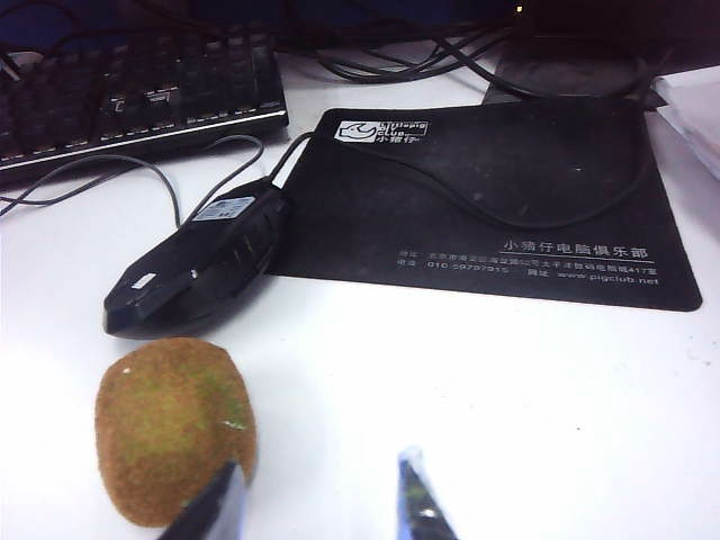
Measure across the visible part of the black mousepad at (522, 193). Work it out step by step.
Physical span: about 24.8 cm
Edges: (289, 172), (669, 207)
Span in pixels = sqrt((669 - 289)^2 + (207 - 172)^2) = 382 px
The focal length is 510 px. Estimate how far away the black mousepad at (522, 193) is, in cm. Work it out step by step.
Depth = focal length * physical span / span in pixels = 510 * 24.8 / 382 = 33.1 cm
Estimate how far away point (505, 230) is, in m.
0.31
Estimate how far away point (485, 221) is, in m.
0.31
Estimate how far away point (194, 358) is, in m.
0.20
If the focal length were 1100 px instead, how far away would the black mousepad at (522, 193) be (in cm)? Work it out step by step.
Depth = focal length * physical span / span in pixels = 1100 * 24.8 / 382 = 71.4 cm
